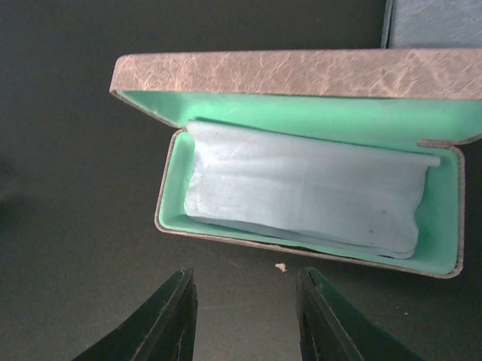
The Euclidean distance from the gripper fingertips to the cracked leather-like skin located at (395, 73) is 85 millimetres.
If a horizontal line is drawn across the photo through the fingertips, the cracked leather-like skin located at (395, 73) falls above it.
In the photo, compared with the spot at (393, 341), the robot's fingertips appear higher.
